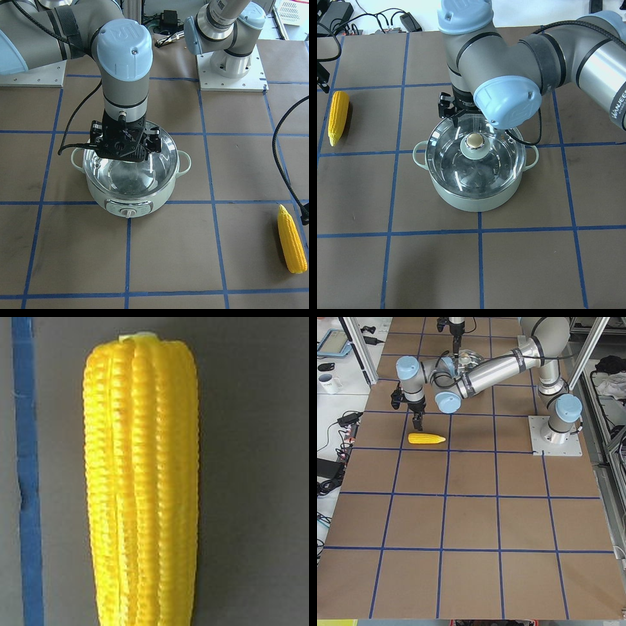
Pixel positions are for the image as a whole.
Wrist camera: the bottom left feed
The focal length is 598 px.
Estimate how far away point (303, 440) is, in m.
0.29
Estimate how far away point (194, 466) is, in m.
0.26
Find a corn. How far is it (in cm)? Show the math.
Position in the image: (142, 530)
Opposite edges: (90, 533), (198, 530)
Size in the image = sqrt((198 - 90)^2 + (533 - 530)^2) = 108 px
Physical size: about 4.8 cm
Depth = focal length * physical size / size in the image = 598 * 4.8 / 108 = 26.6 cm
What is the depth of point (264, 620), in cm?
30.7
